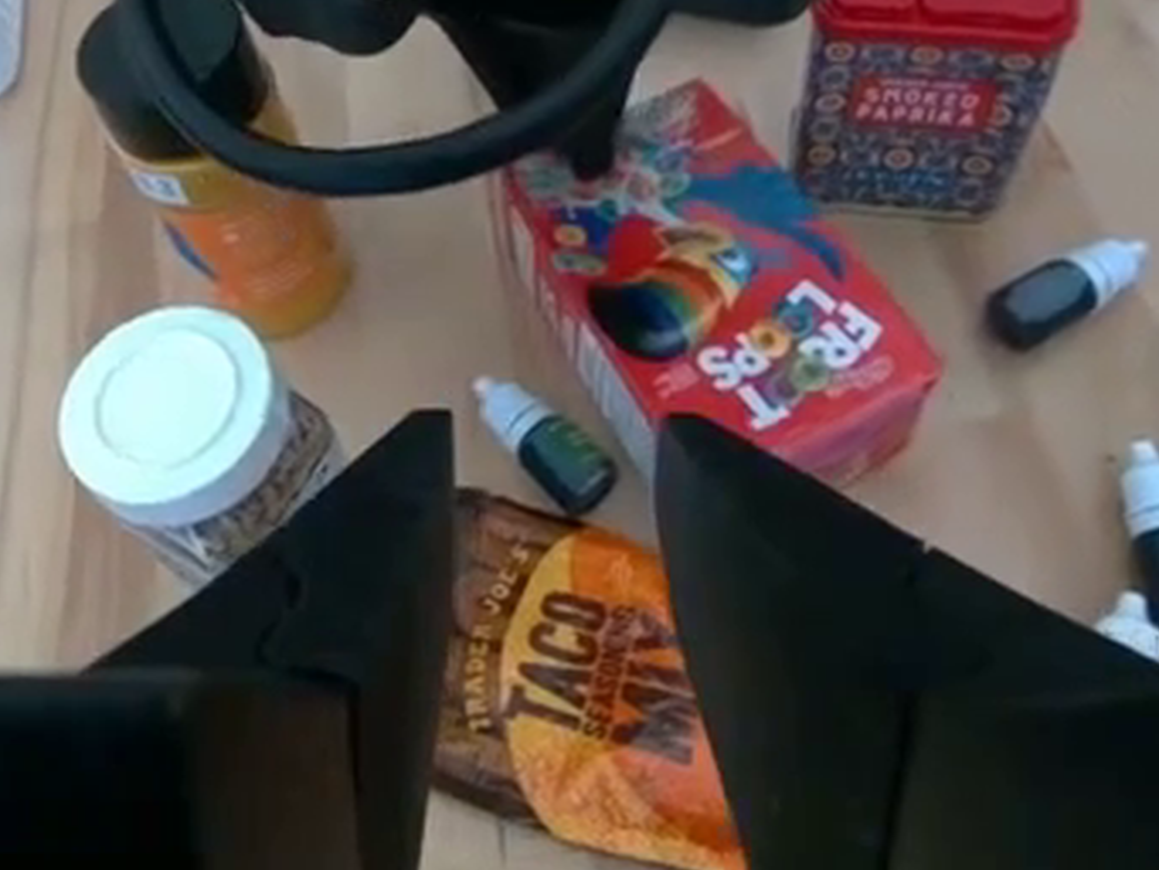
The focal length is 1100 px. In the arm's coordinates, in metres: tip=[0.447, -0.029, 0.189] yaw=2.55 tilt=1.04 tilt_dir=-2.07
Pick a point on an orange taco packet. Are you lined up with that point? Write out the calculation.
Orange taco packet: pixel (562, 674)
Spot straight below the gripper: (640, 866)
Offset right in the picture ~ -0.016 m
Offset up in the picture ~ 0.043 m
Picture right, in the arm's axes = (cos(yaw), sin(yaw)) = (cos(2.55), sin(2.55)) = (-0.830, 0.558)
Picture up, in the arm's axes = (-sin(yaw), cos(yaw)) = (-0.558, -0.830)
Move = offset right * picture right + offset up * picture up = -0.016 * (-0.830, 0.558) + 0.043 * (-0.558, -0.830) = (-0.011, -0.045) m
Target = tip + move = (0.447, -0.029) + (-0.011, -0.045) = (0.436, -0.074) m
Length of the move = sqrt((-0.011)**2 + (-0.045)**2) = 0.046 m
Lined up (within 0.02 m)? 0.046 >= 0.02, so no
